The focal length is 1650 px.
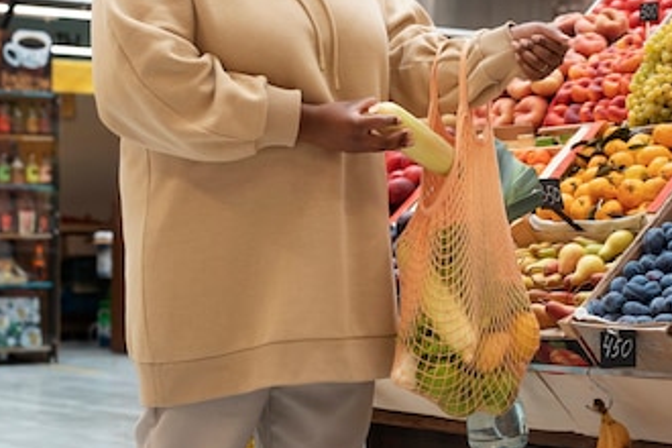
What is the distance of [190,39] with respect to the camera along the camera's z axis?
2547mm

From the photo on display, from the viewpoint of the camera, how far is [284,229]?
2583mm

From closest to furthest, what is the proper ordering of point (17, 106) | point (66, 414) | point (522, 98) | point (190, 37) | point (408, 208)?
1. point (190, 37)
2. point (408, 208)
3. point (522, 98)
4. point (66, 414)
5. point (17, 106)

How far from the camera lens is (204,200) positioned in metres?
2.56

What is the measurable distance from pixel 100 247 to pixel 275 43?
13239 mm

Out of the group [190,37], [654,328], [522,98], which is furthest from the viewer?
[522,98]

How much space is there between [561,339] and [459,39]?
2.34 ft

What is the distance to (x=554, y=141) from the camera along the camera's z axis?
14.9 ft

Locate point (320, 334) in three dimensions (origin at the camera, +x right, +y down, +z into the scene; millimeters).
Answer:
(-23, 172, 2576)

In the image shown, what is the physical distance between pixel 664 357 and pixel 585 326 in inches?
6.9

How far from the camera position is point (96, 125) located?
19.3 m

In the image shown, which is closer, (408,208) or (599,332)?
(599,332)

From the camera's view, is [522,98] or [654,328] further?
[522,98]

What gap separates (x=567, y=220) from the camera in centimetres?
379

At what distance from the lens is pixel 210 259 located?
2553mm

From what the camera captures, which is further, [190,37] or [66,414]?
[66,414]

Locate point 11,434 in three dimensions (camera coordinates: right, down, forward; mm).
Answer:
(-1588, 1030, 8192)

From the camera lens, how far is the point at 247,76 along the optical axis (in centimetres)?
250

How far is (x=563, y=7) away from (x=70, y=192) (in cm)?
622

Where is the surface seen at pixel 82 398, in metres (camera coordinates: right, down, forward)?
(-1.52, 1.04, 10.01)

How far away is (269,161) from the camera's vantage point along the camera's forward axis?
258 cm

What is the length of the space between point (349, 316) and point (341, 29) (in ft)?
1.53

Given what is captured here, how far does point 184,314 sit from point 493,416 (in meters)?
0.64
